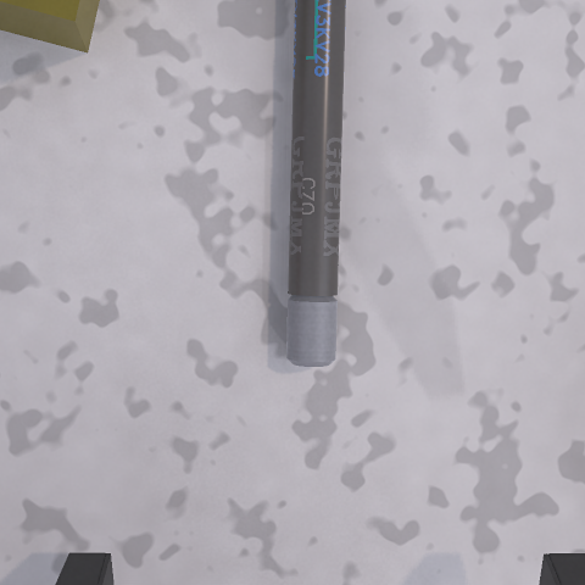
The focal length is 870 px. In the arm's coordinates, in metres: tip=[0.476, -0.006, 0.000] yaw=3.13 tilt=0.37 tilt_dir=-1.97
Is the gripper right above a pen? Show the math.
Pen: at (316, 180)
Spot straight below the gripper: (308, 542)
Error right in the picture ~ 0.000 m
Error up in the picture ~ 0.065 m
Picture right, in the arm's axes = (cos(yaw), sin(yaw)) = (cos(3.13), sin(3.13)) = (-1.000, 0.012)
Picture up, in the arm's axes = (-sin(yaw), cos(yaw)) = (-0.012, -1.000)
Move = error right * picture right + error up * picture up = 0.000 * (-1.000, 0.012) + 0.065 * (-0.012, -1.000) = (-0.001, -0.065) m
Target = tip + move = (0.476, -0.006) + (-0.001, -0.065) = (0.475, -0.071) m
Distance to move = sqrt((-0.001)**2 + (-0.065)**2) = 0.065 m
Lined up (within 0.02 m)? 0.065 >= 0.02, so no
